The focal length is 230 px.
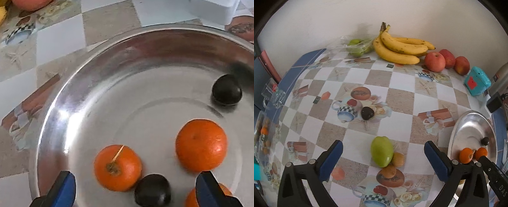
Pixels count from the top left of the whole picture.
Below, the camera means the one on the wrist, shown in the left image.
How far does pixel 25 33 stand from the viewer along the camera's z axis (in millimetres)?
290

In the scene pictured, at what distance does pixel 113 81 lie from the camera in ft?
0.71

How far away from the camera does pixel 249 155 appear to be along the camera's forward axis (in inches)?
6.60

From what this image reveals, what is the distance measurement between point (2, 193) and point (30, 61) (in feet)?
0.52

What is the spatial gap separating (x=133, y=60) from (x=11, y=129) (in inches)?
6.02

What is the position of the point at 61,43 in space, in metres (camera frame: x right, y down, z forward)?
(-0.080, -0.072, 0.262)

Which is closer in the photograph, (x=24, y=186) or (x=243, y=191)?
(x=243, y=191)

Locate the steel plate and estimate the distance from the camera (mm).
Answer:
(154,84), 213 mm

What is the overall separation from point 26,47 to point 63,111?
136 mm

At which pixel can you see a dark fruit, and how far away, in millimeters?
[153, 191], 155 millimeters

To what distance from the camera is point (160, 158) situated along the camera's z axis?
0.19 m

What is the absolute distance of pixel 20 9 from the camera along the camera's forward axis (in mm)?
330

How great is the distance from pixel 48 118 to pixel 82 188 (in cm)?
6.8

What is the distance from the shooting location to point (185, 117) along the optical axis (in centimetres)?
19.5

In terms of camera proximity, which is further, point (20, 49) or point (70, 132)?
point (20, 49)

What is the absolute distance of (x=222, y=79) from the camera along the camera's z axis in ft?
0.59

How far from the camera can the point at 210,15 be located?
227 millimetres

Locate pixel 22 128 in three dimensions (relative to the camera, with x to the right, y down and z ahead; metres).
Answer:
(-0.113, 0.026, 0.228)

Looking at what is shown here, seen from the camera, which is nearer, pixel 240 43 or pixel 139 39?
pixel 240 43
